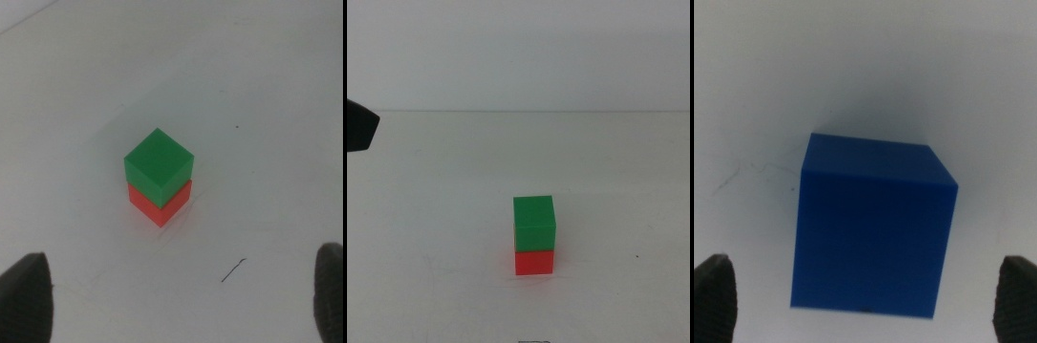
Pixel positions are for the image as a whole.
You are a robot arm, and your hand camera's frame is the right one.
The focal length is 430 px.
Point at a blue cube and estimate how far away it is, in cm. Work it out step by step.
Location: (872, 224)
Edges: (798, 219), (948, 232)
Size in pixels = sqrt((948 - 798)^2 + (232 - 219)^2) = 151 px
Actual size: about 4.9 cm
Depth = focal length * actual size / size in pixels = 430 * 4.9 / 151 = 14.0 cm
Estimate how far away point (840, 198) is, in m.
0.136
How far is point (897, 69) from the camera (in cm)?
17.2
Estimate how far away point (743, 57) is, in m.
0.171
